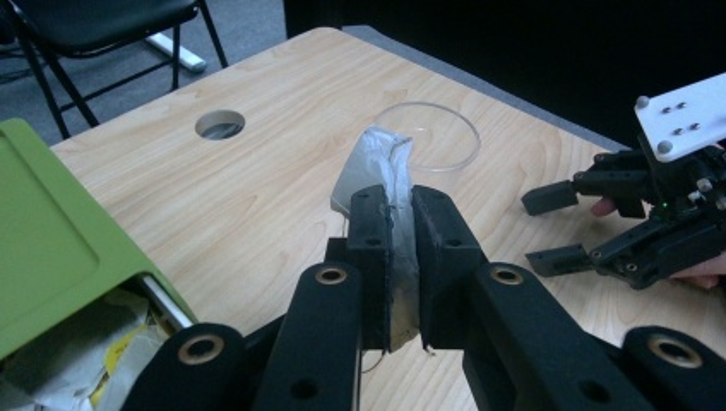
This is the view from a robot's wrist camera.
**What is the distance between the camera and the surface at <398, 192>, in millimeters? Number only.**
112

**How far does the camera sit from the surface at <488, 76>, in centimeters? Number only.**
136.9

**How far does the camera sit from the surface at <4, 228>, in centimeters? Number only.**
13.9

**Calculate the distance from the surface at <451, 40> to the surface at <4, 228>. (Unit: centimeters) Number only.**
146.6

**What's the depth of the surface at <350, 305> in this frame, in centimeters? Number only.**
6.6

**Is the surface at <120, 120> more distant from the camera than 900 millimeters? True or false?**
false

